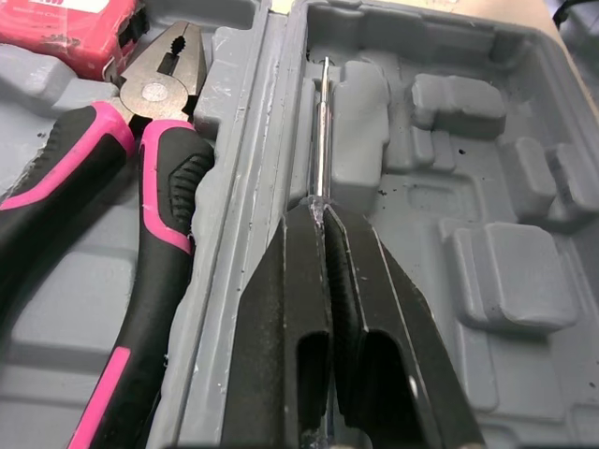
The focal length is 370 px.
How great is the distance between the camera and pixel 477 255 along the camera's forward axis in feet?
0.337

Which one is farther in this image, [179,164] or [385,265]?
[179,164]

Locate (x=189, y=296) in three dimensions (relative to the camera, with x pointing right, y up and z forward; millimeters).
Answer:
(-26, -17, 86)

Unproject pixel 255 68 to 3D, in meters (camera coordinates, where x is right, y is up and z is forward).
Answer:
(-0.016, 0.056, 0.131)

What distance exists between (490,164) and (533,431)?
3.56 inches

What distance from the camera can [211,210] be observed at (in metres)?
0.099

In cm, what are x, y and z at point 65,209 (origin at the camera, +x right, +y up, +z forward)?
(-6.4, 0.4, 10.0)

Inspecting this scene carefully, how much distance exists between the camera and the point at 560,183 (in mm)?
126

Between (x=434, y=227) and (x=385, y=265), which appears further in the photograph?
(x=434, y=227)

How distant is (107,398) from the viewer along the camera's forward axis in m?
0.075

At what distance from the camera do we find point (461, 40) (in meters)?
0.158

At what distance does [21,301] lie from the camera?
0.094 meters

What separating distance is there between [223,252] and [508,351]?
0.081m

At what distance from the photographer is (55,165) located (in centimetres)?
9.9

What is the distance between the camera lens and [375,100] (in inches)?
5.17

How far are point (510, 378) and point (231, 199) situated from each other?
3.49 inches

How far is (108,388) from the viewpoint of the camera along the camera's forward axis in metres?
0.076

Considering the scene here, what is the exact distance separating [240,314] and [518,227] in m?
0.084

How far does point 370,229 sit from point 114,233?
2.98 inches

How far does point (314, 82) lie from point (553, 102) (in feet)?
0.310

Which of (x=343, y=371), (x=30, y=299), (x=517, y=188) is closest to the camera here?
(x=343, y=371)

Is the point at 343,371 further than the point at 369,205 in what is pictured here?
No

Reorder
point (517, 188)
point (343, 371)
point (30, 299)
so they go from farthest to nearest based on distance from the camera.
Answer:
point (517, 188)
point (30, 299)
point (343, 371)
